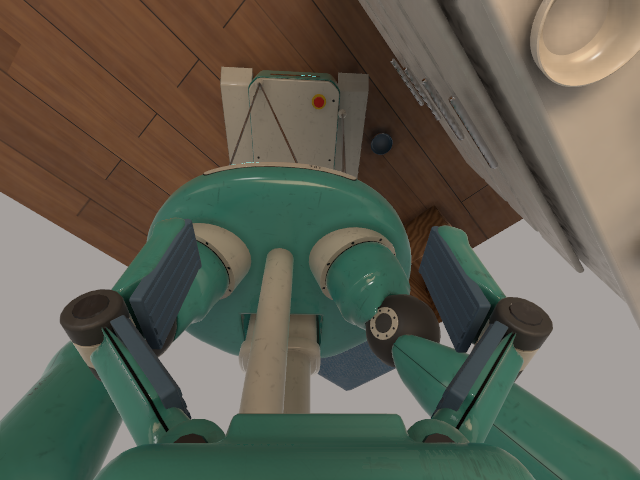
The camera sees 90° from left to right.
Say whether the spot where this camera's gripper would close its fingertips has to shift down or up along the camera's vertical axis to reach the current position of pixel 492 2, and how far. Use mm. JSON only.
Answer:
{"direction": "up", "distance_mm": 234}

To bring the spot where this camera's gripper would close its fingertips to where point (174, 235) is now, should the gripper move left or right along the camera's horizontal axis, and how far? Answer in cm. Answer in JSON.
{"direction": "left", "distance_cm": 5.0}

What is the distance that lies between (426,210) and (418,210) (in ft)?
0.123

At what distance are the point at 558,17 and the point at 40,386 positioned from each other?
0.603 metres

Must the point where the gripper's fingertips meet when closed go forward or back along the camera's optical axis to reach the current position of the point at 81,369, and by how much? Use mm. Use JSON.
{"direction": "forward", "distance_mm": 172}

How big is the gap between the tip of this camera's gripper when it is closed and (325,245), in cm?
42.9

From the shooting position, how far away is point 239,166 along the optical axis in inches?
21.78

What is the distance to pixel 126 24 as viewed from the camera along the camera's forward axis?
3.582 ft

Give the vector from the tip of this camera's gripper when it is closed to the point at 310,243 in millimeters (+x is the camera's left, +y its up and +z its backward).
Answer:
(14, -4, -451)

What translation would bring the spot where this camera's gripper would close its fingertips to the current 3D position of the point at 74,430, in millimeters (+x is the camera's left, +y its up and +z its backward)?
(190, -147, -114)

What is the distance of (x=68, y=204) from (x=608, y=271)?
77.27 inches

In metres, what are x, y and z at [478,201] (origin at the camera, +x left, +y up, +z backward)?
(-0.762, 0.185, -1.533)

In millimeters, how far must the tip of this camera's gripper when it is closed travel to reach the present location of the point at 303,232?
439

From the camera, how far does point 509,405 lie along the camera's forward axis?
328mm

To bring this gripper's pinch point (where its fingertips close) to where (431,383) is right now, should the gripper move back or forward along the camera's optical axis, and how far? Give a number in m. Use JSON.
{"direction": "forward", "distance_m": 0.241}

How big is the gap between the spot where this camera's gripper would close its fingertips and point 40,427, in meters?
0.268

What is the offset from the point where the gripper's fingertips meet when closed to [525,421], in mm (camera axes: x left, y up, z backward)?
(-205, -176, -177)

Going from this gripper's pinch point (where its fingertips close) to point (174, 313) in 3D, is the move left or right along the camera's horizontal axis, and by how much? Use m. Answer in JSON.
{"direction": "left", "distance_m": 0.048}

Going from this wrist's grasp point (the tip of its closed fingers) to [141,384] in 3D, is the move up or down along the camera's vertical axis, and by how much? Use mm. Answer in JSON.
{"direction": "down", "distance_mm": 30}

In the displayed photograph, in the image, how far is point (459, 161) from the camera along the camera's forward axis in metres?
1.412
